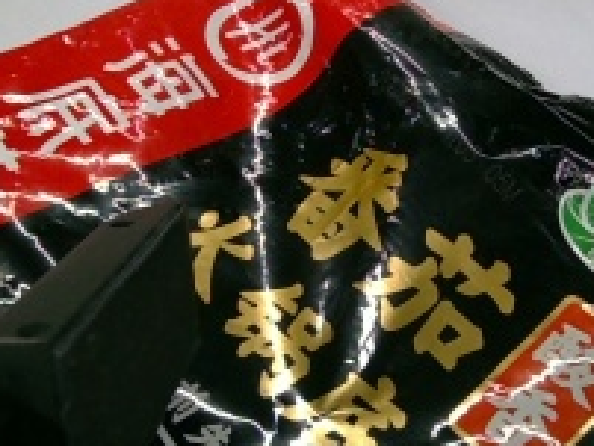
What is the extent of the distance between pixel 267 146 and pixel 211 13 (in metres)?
0.039

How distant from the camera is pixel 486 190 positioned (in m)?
0.113

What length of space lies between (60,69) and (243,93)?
0.036 m

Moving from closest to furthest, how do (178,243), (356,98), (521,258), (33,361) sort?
(33,361), (178,243), (521,258), (356,98)

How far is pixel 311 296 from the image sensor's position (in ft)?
0.376

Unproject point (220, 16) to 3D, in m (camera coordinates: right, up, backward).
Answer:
(-0.017, 0.047, -0.148)

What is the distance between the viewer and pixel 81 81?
0.133 m

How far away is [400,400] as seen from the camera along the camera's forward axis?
4.11 inches

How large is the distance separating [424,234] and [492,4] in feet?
0.360

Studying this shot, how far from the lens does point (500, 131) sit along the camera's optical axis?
117mm

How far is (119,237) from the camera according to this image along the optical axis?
82 millimetres

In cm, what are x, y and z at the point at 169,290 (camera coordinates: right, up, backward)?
(-1.5, -0.8, -8.4)

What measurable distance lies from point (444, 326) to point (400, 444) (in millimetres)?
20

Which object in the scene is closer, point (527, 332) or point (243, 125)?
point (527, 332)

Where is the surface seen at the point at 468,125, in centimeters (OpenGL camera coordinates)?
(3.3, 1.9, -11.8)

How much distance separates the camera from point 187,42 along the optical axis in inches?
5.61

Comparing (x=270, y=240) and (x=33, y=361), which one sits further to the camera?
(x=270, y=240)

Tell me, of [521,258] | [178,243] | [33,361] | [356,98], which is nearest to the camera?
[33,361]

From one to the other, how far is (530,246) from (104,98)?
86mm

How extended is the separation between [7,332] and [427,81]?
0.089 metres

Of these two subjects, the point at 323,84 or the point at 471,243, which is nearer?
the point at 471,243

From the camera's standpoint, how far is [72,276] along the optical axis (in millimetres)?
73

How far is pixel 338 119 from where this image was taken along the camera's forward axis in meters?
0.130
